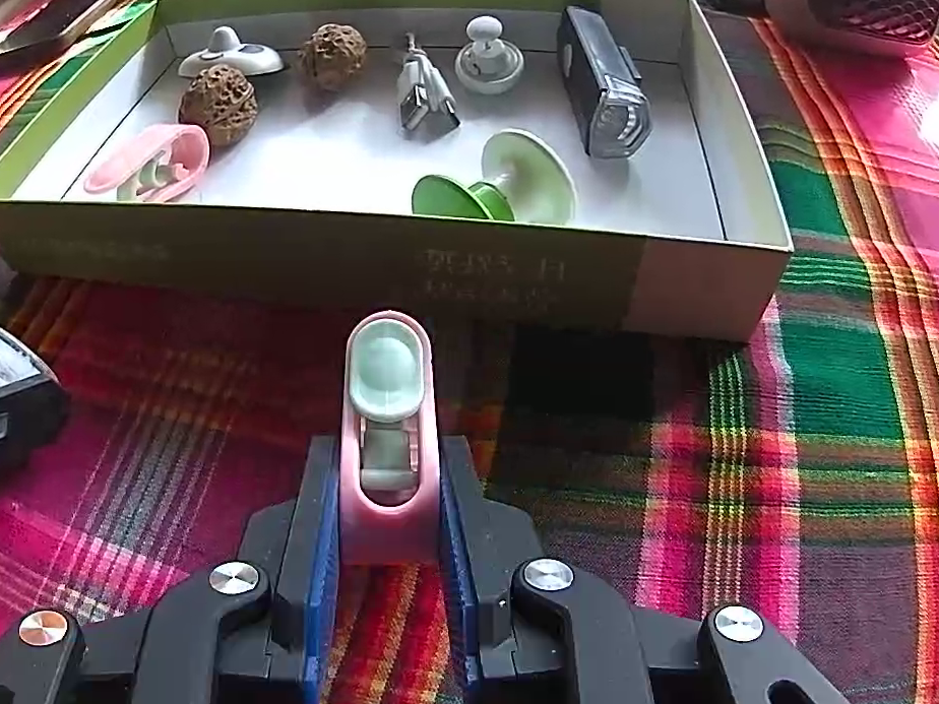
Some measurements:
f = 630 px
What would the pink clip at <387, 408> measure tip to tip? Round it.
Probably 5 centimetres.

Grasp planning: width of the pink clip at <387, 408>? Round it.
About 2 centimetres across.

Could you estimate how far the pink clip at <387, 408> is from the camera? Round it.
11 centimetres or so.

